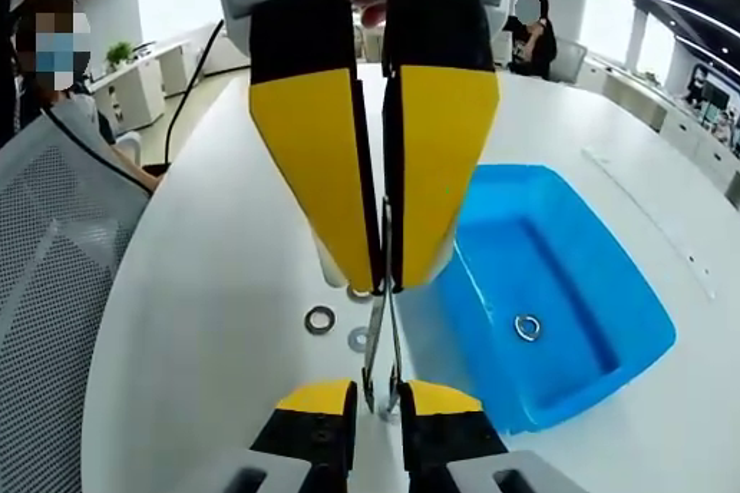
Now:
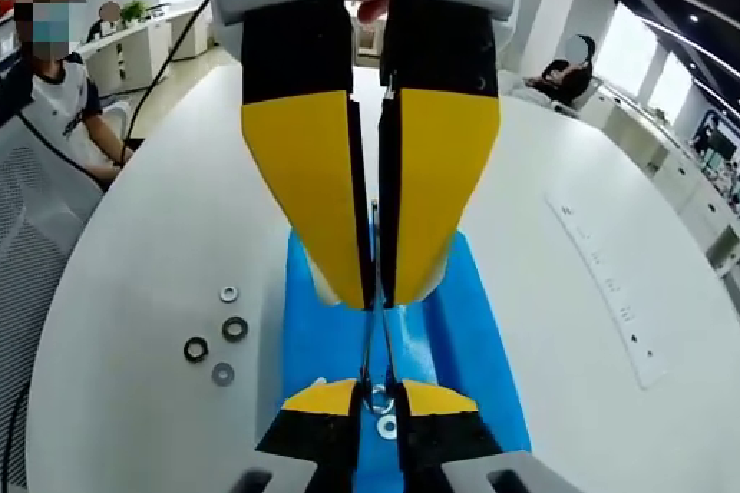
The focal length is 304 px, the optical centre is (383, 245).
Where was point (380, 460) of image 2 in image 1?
[547, 387]
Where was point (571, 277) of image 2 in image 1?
[628, 213]
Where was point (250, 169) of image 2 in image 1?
hidden
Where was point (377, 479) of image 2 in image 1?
[552, 405]
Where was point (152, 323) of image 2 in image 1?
[253, 306]
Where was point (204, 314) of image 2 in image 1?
[319, 284]
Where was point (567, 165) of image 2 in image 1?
[590, 126]
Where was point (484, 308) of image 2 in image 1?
[594, 224]
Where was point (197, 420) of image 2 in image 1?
hidden
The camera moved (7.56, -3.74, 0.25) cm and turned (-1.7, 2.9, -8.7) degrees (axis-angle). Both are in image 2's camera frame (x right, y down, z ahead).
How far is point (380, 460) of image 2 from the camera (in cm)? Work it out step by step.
In image 1: (547, 387)
Lens distortion: too large to triangulate
Depth ≈ 14.7 cm
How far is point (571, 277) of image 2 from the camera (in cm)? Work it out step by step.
In image 1: (628, 213)
Lens distortion: too large to triangulate
Depth ≈ 28.5 cm
